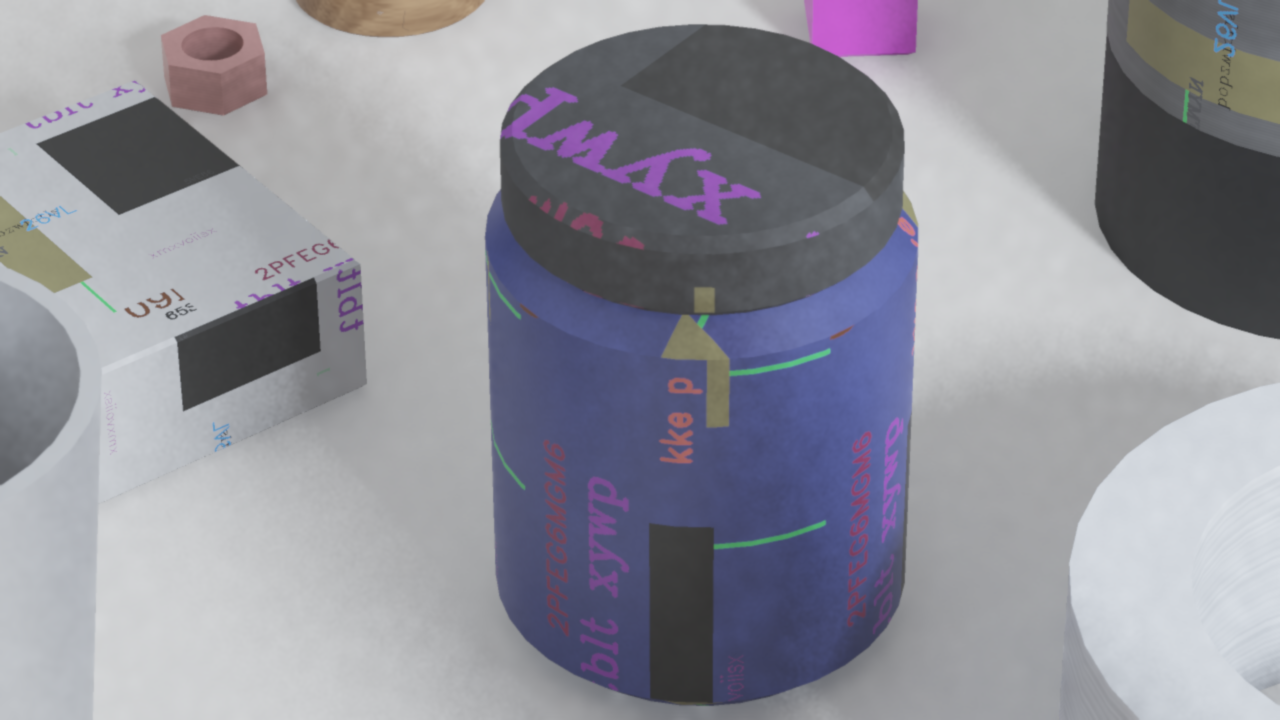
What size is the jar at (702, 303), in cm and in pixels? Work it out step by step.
Real size ~ 11.1 cm
Endpoints: (702, 24), (702, 705)
Size in the image = 705 - 24 = 681 px
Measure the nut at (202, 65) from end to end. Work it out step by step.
Real size ~ 2.0 cm
Endpoints: (164, 69), (264, 61)
Size in the image = sqrt((264 - 164)**2 + (69 - 61)**2) = 100 px
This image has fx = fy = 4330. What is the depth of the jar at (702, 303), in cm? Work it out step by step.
Depth = focal length * real size / size in the image = 4330 * 11.1 / 681 = 70.6 cm
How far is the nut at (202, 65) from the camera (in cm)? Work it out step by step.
Depth = focal length * real size / size in the image = 4330 * 2.0 / 100 = 86.6 cm
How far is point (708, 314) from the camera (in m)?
0.666
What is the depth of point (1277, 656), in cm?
71.6
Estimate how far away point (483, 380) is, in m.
0.788
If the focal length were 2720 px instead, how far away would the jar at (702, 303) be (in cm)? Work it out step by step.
Depth = focal length * real size / size in the image = 2720 * 11.1 / 681 = 44.3 cm
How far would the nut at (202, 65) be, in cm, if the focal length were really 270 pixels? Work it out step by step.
Depth = focal length * real size / size in the image = 270 * 2.0 / 100 = 5.4 cm
